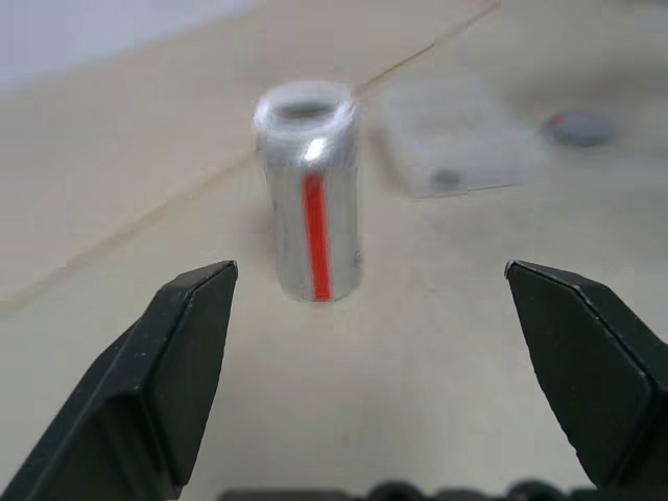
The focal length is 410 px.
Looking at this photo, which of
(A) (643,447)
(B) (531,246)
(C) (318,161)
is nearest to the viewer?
(A) (643,447)

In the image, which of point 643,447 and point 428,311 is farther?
point 428,311

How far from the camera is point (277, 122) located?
0.192 meters

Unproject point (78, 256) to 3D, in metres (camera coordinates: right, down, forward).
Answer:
(-0.179, 0.003, 0.283)

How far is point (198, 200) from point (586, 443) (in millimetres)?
300

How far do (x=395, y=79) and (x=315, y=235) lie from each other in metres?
0.326

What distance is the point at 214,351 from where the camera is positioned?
84mm

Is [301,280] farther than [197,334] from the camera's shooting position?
Yes

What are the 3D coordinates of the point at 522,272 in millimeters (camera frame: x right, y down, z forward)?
(44, 5, 98)

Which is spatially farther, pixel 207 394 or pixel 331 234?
pixel 331 234

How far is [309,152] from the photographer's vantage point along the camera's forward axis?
0.187 metres

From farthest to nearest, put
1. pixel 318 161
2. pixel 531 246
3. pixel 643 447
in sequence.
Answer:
1. pixel 531 246
2. pixel 318 161
3. pixel 643 447

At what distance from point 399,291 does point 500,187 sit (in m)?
0.129

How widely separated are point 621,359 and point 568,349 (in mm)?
14

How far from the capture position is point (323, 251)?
22.0 centimetres

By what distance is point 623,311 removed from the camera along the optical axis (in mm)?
72

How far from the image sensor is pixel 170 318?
0.068m

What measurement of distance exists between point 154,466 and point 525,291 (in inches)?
3.31

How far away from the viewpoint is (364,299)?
243 mm

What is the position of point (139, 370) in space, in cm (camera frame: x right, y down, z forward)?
(-2.9, 1.7, 6.0)

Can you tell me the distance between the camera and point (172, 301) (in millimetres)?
73

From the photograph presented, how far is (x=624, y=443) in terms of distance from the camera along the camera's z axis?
64 mm

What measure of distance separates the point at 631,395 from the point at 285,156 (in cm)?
15.8
